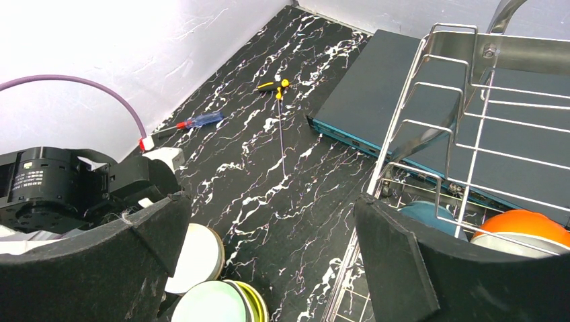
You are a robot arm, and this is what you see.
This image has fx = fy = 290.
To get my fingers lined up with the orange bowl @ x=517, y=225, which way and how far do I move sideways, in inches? 11.8 inches right, approximately.
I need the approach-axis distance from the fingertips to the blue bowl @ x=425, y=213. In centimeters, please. About 11.0 centimeters along the axis.
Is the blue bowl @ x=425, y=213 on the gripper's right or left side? The blue bowl @ x=425, y=213? right.
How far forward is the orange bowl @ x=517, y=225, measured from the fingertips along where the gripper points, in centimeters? Looks like 8.6 centimeters.
